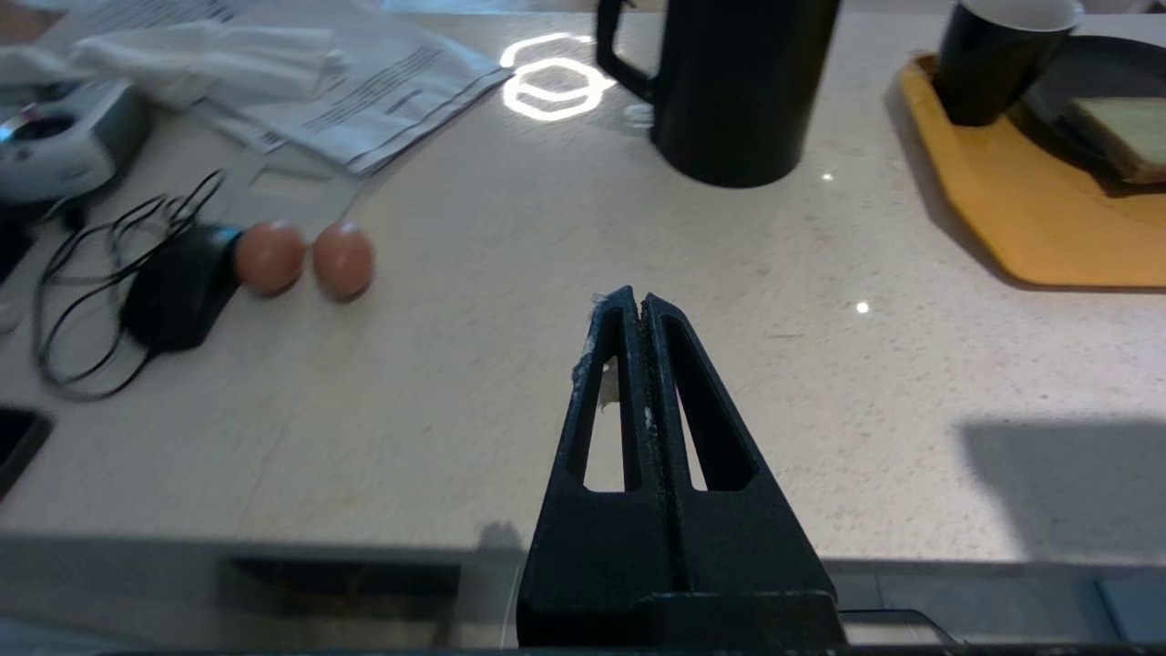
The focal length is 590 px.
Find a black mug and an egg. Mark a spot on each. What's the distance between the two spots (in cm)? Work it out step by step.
Black mug: at (1006, 35), depth ~ 46.9 cm
Egg: at (342, 249), depth ~ 42.6 cm
Offset across the image ~ 54.3 cm
Depth offset = 46.9 - 42.6 = 4.3 cm
Distance = sqrt(offset across the image**2 + depth offset**2) = sqrt(54.3**2 + 4.3**2) = 54.5 cm
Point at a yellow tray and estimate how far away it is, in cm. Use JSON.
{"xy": [1070, 238], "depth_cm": 46.5}
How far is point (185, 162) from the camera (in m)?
0.54
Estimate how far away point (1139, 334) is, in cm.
41.4
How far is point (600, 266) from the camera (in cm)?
46.0
